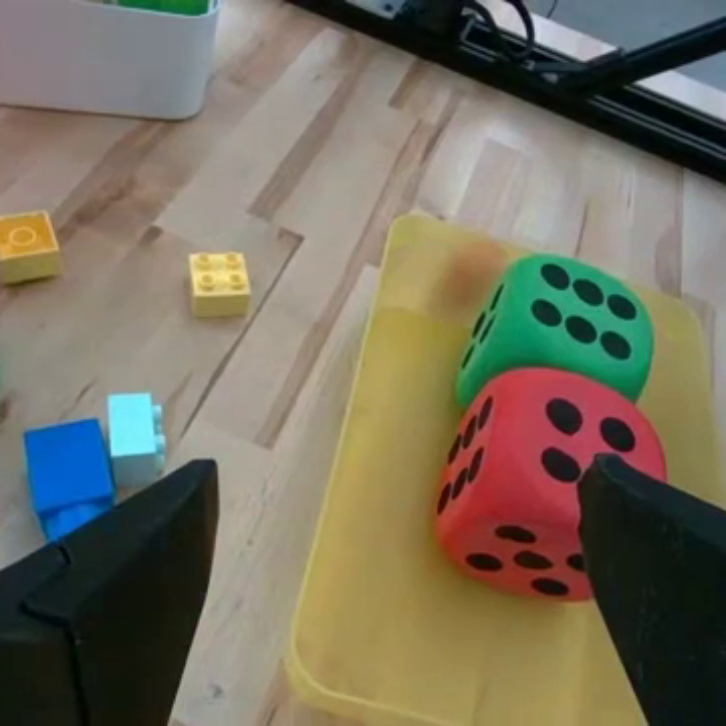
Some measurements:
How far must the fingertips go to be at the yellow tray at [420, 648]?
(A) 8.6 inches
(B) 3.4 inches
(C) 5.5 inches
(A)
